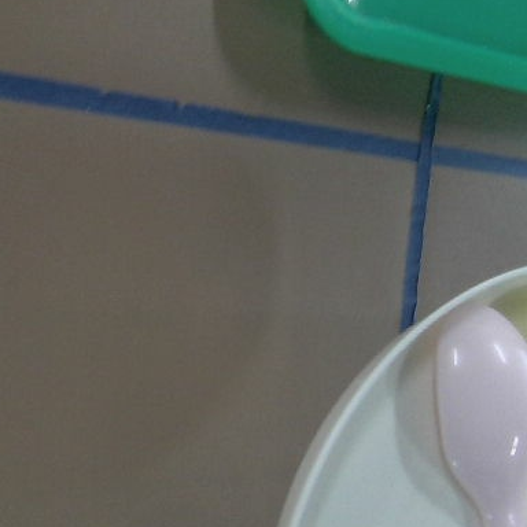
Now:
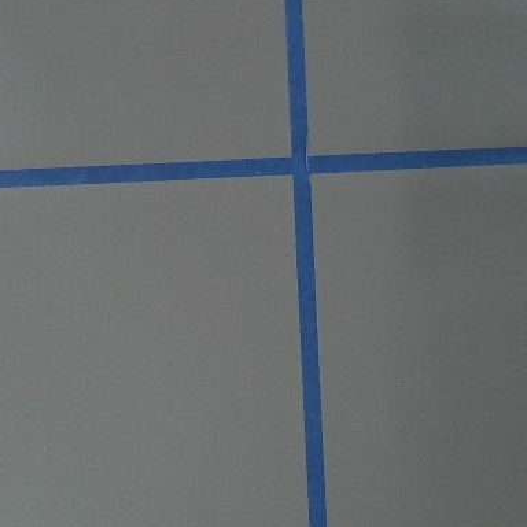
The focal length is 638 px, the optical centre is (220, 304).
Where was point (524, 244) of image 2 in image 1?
out of view
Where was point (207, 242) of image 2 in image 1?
out of view
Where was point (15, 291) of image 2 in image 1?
out of view
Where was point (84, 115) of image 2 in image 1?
out of view
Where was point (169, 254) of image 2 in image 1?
out of view
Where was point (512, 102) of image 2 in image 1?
out of view
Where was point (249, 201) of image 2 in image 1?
out of view
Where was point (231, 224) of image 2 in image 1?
out of view
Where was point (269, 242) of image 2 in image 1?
out of view
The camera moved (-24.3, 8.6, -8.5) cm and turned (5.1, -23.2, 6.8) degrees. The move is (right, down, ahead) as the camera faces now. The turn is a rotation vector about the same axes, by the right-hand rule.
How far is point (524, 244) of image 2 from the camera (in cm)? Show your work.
In image 1: out of view, so can't triangulate
Depth: about 35.7 cm
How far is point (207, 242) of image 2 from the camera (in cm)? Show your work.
In image 1: out of view, so can't triangulate
Depth: about 35.8 cm
